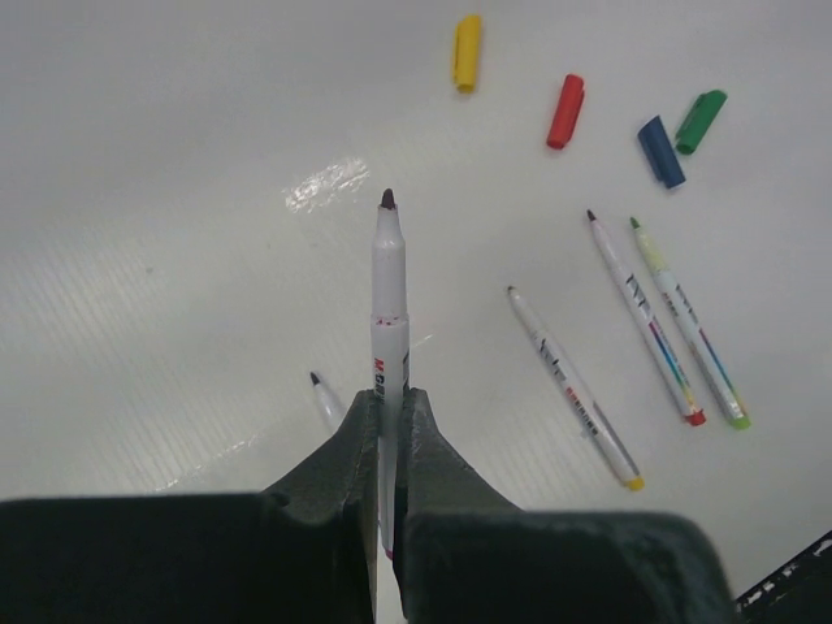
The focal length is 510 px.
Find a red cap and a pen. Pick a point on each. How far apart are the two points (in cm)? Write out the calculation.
Red cap: at (570, 100), depth ≈ 28.4 cm
Pen: at (588, 410), depth ≈ 27.3 cm
Offset in the image plane ≈ 17.3 cm
Depth offset = 28.4 - 27.3 = 1.1 cm
Distance = sqrt(offset in the image plane^2 + depth offset^2) = sqrt(17.3^2 + 1.1^2) = 17.3 cm
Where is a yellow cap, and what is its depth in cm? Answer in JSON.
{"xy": [466, 46], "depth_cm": 27.9}
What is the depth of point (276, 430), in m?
0.256
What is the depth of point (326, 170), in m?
0.271
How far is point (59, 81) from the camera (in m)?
0.257
